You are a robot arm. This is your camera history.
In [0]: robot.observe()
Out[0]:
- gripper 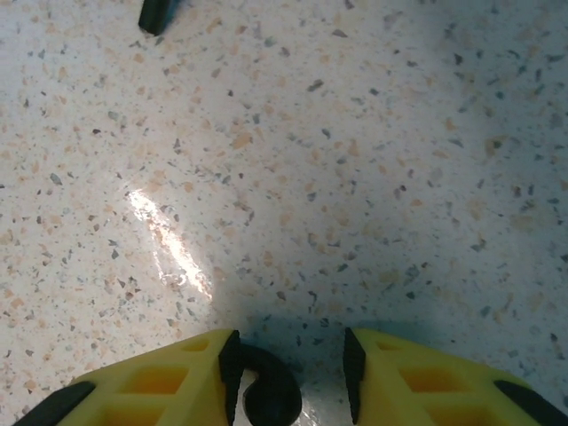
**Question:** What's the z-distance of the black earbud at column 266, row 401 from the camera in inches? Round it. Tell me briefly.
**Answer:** Looks like 4 in.

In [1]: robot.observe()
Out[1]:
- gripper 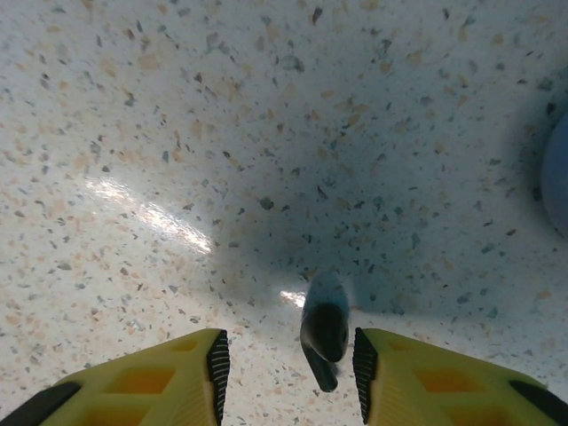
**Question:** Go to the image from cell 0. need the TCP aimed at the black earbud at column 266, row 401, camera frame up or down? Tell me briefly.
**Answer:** Head down to aim at the black earbud at column 266, row 401.

